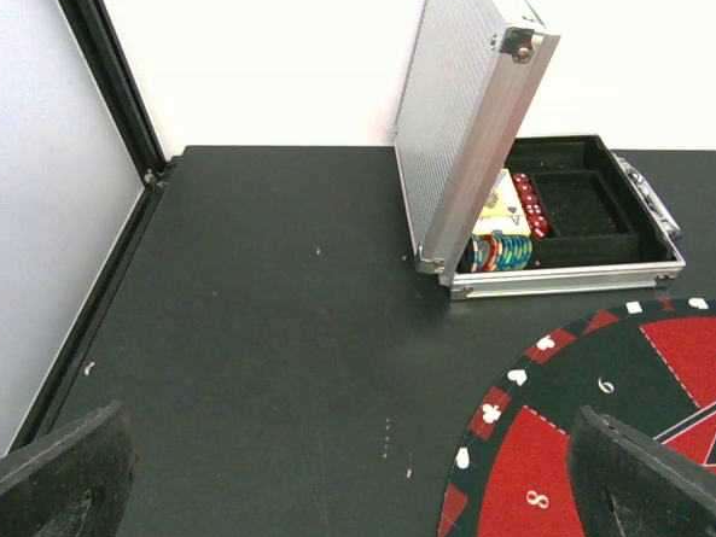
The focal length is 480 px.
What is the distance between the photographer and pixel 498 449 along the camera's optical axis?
0.340 m

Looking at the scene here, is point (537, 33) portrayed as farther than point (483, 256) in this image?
No

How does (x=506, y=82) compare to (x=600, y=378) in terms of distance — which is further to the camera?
(x=600, y=378)

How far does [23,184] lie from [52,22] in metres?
0.162

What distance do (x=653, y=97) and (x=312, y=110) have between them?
383 mm

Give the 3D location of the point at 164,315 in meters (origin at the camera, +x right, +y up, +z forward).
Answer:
(-0.175, -0.043, 0.425)

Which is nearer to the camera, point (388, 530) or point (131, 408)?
point (388, 530)

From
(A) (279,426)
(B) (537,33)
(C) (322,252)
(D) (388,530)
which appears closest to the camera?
(B) (537,33)

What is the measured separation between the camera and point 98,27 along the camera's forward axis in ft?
1.544

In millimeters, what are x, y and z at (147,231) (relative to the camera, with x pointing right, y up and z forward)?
(-224, 40, 500)

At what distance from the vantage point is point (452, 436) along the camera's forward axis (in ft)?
1.140

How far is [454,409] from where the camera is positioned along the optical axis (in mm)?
362

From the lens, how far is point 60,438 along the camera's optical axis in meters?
0.075

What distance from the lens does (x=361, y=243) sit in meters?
0.481

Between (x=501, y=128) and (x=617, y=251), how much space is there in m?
0.231

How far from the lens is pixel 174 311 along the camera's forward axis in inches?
16.86

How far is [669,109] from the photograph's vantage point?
536 millimetres

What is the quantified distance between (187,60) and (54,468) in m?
0.538

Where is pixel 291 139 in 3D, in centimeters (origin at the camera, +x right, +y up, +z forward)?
(-8.3, 16.1, 59.2)

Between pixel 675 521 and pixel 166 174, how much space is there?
0.600 meters

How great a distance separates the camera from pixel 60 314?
1.494ft

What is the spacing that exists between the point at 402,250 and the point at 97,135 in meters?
0.357

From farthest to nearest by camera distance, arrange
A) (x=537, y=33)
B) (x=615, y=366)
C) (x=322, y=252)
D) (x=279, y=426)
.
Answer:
(x=322, y=252) → (x=615, y=366) → (x=279, y=426) → (x=537, y=33)
